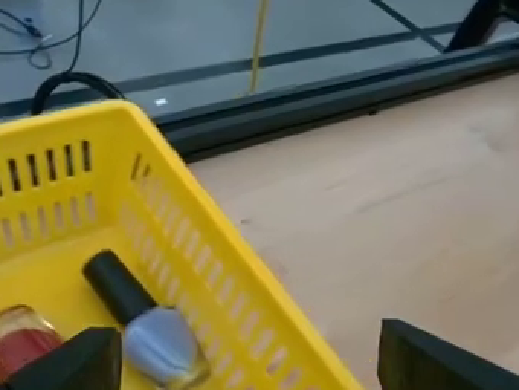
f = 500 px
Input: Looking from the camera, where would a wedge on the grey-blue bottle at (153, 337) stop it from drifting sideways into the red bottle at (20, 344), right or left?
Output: Left
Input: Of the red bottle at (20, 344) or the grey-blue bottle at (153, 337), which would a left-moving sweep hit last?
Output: The red bottle
